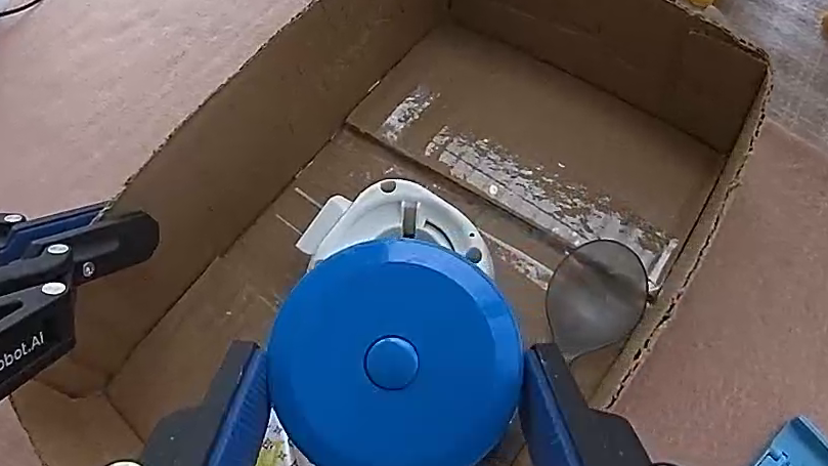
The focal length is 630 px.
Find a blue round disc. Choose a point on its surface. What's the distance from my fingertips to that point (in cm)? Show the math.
Where the fingertips would meet: pixel (397, 369), depth ~ 12.9 cm
Blue round disc: pixel (397, 353), depth ~ 11.3 cm
Forward = object depth - fingertip depth = 11.3 - 12.9 = -1.6 cm
Right of the fingertips ~ 0.0 cm
Down from the fingertips ~ -0.8 cm
Total distance = sqrt(forward**2 + right**2 + down**2) = sqrt((-1.6)**2 + 0.0**2 + (-0.8)**2) = 1.8 cm
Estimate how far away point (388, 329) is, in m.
0.115
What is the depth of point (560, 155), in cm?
25.7
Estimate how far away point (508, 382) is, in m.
0.112
